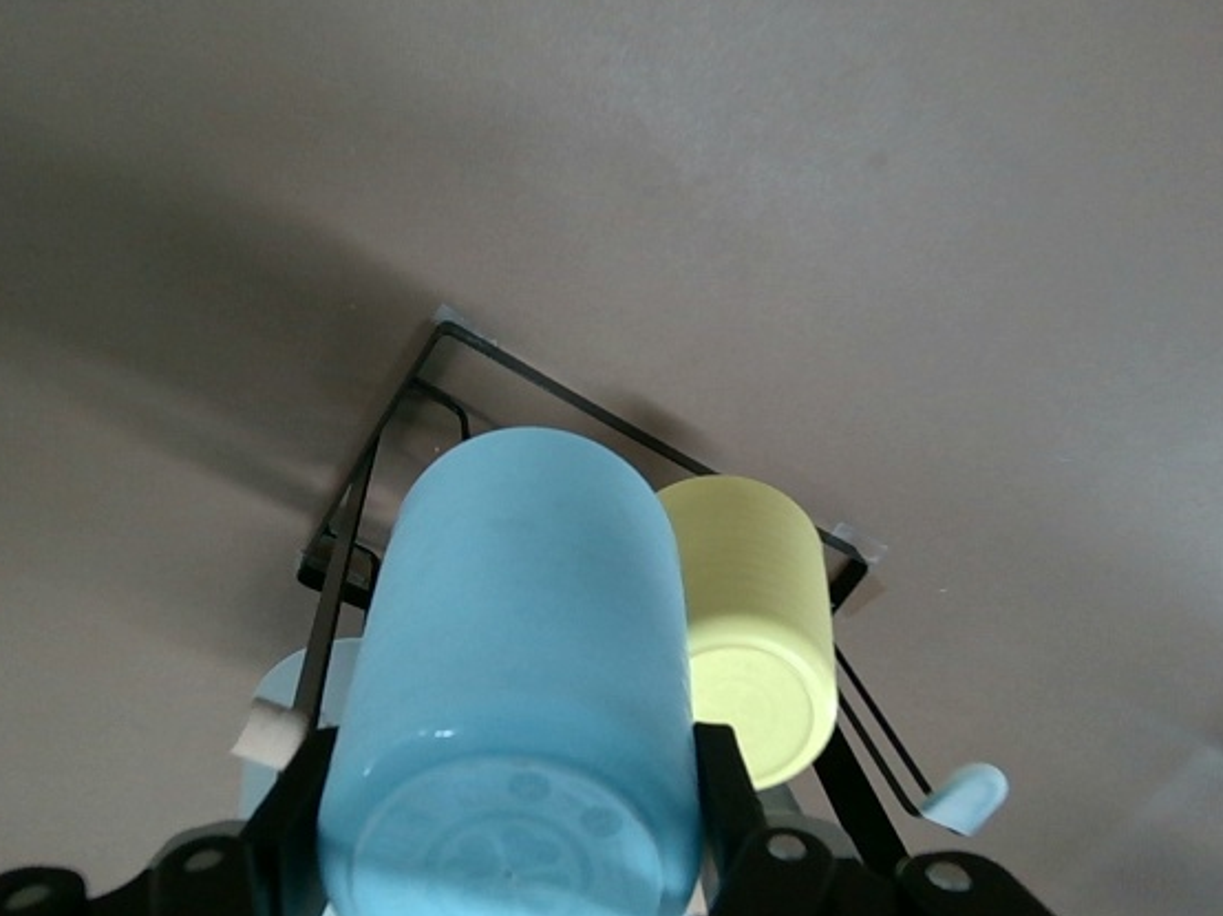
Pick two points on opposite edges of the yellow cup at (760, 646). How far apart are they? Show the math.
Physical size ≈ 9.2 cm
Edge pixels: (733, 478), (782, 779)
Size in the image = √((782 - 733)² + (779 - 478)²) = 305 px
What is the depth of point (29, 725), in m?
0.398
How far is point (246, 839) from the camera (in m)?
0.118
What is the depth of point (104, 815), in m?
0.425
